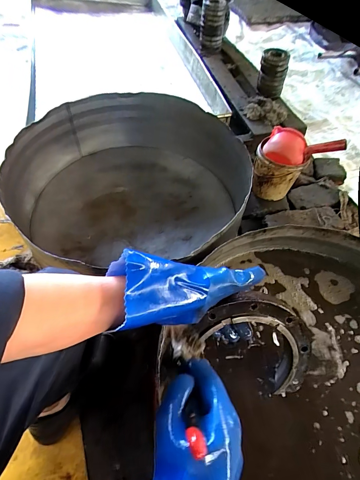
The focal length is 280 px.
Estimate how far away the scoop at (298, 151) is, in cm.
93.5
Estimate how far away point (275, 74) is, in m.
1.23
